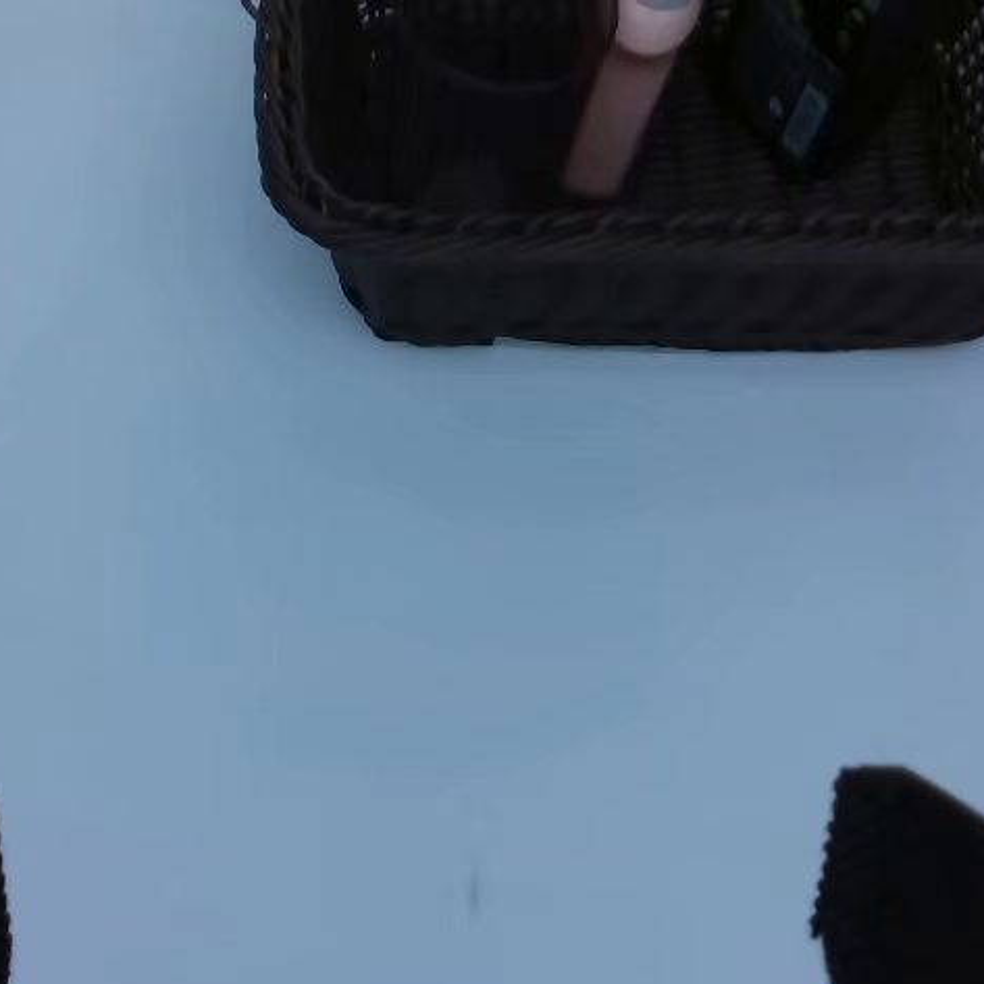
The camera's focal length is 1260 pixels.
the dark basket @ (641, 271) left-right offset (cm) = right: 7.4
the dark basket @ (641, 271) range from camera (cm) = 36.8
